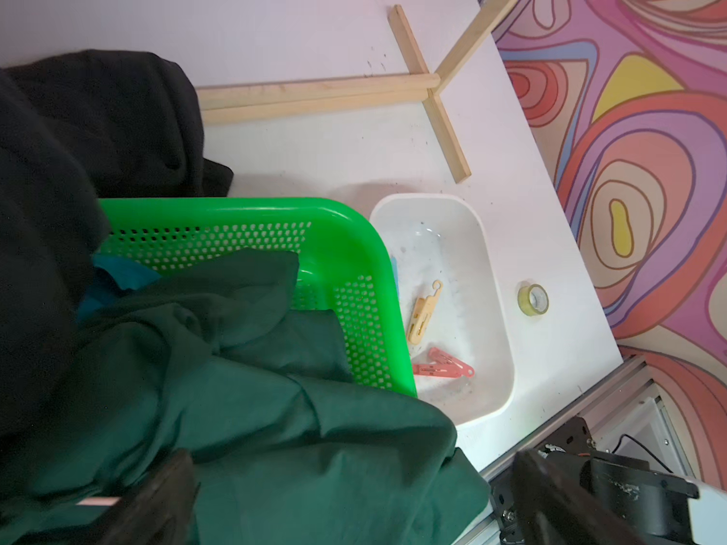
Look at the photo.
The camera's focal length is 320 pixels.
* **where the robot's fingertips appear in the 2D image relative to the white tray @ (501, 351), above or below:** below
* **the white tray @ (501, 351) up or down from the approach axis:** down
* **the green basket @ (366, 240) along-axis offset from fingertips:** 0.229 metres
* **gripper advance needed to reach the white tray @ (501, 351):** 0.251 metres
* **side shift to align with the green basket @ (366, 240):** 0.016 metres right
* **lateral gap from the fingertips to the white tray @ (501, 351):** 0.183 metres right
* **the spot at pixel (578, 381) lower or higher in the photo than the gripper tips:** higher
